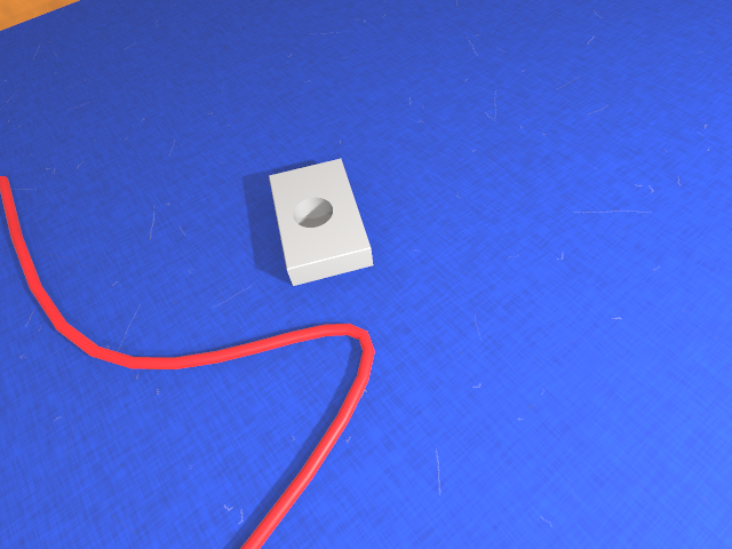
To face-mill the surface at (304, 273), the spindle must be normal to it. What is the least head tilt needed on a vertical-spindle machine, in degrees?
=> 90
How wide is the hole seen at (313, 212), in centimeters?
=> 2
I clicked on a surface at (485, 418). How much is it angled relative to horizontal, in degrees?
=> 0
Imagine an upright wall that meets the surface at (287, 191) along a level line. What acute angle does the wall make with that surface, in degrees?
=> 90
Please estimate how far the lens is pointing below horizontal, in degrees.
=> 55
